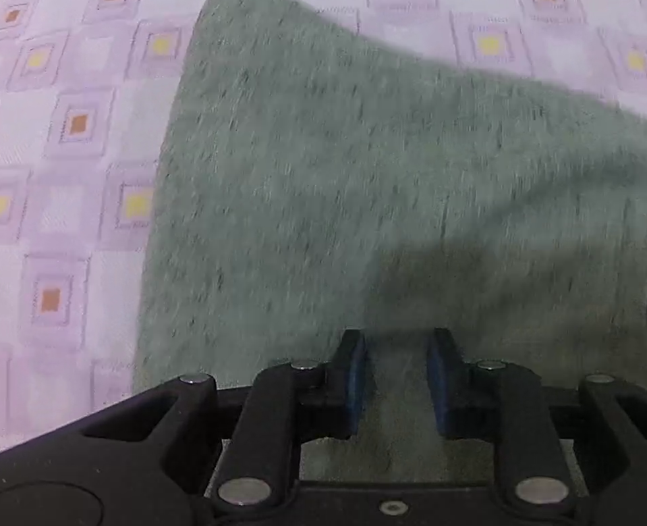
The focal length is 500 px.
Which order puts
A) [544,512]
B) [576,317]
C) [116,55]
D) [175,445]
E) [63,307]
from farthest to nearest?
[116,55] > [63,307] > [576,317] > [175,445] > [544,512]

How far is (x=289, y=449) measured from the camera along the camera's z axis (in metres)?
0.075

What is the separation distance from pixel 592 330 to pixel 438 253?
0.057m

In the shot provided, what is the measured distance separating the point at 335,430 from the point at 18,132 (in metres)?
0.205

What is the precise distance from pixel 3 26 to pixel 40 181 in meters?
0.122

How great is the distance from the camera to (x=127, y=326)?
17.8cm

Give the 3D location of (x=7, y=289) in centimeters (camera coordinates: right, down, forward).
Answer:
(-13.4, 1.3, 18.4)

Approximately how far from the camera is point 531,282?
0.150 metres

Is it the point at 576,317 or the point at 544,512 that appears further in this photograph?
the point at 576,317

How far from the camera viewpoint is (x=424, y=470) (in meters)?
0.145

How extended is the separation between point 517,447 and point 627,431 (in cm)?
1.9

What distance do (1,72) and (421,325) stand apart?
0.802 feet

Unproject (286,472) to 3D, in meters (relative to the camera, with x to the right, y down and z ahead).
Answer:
(-0.006, 0.030, 0.068)

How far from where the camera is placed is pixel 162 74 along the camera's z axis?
0.209m

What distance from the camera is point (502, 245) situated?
0.152 m

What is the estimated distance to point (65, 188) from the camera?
19.5cm

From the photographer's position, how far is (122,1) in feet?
0.738

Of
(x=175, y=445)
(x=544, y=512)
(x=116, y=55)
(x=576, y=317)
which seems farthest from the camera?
(x=116, y=55)

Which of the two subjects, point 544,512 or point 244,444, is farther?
point 244,444

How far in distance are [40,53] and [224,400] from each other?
0.219 m

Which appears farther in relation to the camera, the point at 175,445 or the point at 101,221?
the point at 101,221

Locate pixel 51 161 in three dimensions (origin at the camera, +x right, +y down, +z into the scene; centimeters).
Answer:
(-12.2, -4.2, 19.9)

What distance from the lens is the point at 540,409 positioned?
0.270 ft
